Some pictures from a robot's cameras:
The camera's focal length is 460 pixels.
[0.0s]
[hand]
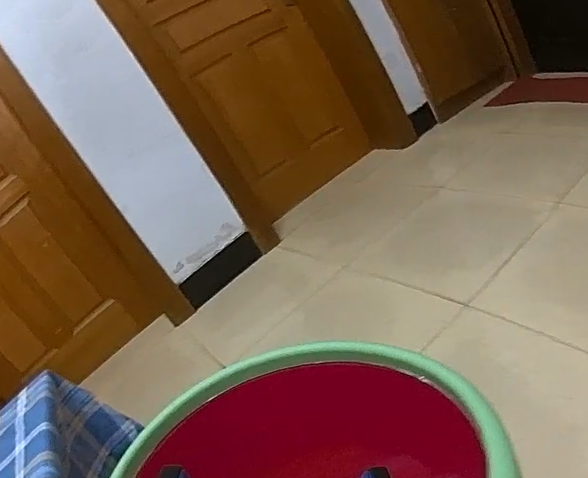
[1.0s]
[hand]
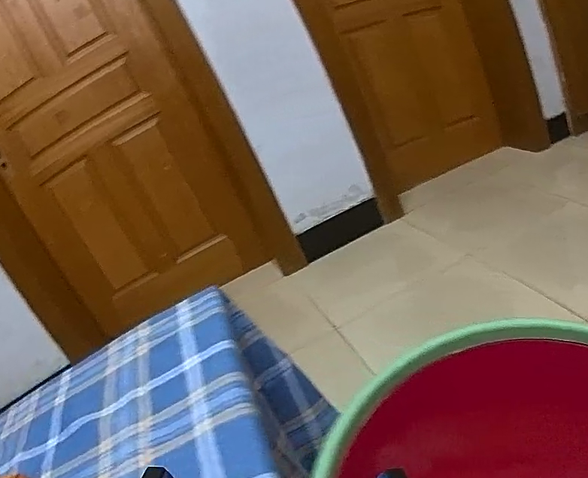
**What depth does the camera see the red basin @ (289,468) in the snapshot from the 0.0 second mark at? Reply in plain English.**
The image puts the red basin @ (289,468) in the snapshot from the 0.0 second mark at a depth of 1.0 feet.

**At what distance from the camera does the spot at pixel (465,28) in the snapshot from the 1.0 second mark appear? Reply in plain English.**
The estimated depth of the spot at pixel (465,28) in the snapshot from the 1.0 second mark from the camera is 6.4 feet.

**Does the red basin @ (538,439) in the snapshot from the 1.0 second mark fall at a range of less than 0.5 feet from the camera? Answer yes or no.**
no

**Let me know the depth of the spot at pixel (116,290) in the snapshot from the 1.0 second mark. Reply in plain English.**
In camera coordinates, the spot at pixel (116,290) in the snapshot from the 1.0 second mark has a depth of 6.0 feet.

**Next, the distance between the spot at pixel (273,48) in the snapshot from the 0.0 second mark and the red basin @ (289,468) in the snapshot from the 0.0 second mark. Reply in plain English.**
The spot at pixel (273,48) in the snapshot from the 0.0 second mark and the red basin @ (289,468) in the snapshot from the 0.0 second mark are 6.6 feet apart.

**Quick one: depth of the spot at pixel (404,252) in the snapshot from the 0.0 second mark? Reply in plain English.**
The image puts the spot at pixel (404,252) in the snapshot from the 0.0 second mark at a depth of 4.6 feet.

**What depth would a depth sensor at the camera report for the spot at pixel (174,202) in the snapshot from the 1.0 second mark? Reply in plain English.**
Seen from the camera, the spot at pixel (174,202) in the snapshot from the 1.0 second mark lies at a depth of 5.9 feet.

